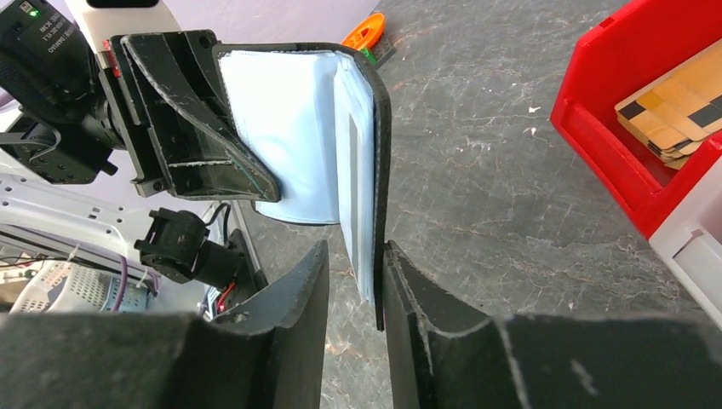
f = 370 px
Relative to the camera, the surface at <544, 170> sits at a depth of 0.30 metres.
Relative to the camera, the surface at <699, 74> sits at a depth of 0.23 metres.
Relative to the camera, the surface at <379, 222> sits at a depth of 0.13 metres.
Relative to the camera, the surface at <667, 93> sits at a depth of 0.24 metres.
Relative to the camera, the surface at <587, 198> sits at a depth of 0.27 metres.
